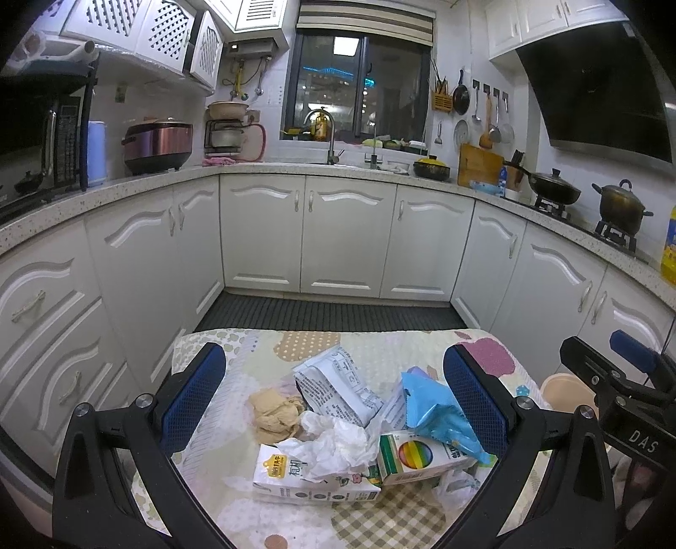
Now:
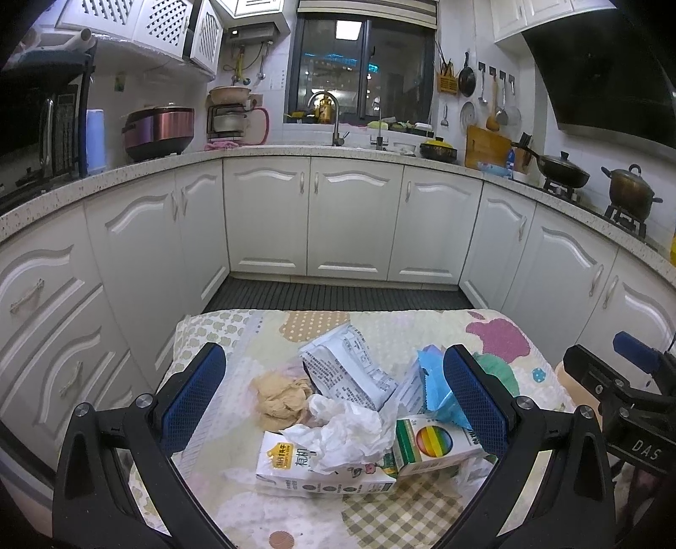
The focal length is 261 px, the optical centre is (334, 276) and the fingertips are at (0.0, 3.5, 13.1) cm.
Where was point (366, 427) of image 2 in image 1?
[353, 441]
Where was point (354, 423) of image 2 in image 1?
[342, 437]
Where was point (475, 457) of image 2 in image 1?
[454, 469]
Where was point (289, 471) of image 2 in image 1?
[283, 479]
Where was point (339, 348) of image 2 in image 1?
[329, 369]
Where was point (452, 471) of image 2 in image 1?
[433, 482]
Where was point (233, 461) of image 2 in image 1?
[232, 470]
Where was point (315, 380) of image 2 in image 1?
[307, 398]
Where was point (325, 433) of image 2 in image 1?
[316, 446]
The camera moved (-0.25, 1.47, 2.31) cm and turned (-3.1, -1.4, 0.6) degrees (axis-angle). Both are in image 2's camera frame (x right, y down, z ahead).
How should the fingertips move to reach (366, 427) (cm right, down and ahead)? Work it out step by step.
Same point in image 1: (353, 441)
Lens distortion: too large to triangulate
Estimated depth ≈ 17.9 cm
Right of the camera ≈ 2.6 cm
Down from the camera ≈ 11.8 cm
From the fingertips = (right, down, depth) - fingertips = (2.6, 11.8, 17.9) - (0.0, 3.5, 13.1) = (2.6, 8.3, 4.8) cm
Would the fingertips close on that exact spot? no
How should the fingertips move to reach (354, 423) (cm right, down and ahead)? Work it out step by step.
Same point in image 1: (342, 437)
Lens distortion: too large to triangulate
Estimated depth ≈ 18.2 cm
Right of the camera ≈ 1.6 cm
Down from the camera ≈ 11.6 cm
From the fingertips = (right, down, depth) - fingertips = (1.6, 11.6, 18.2) - (0.0, 3.5, 13.1) = (1.6, 8.1, 5.1) cm
Would the fingertips close on that exact spot? no
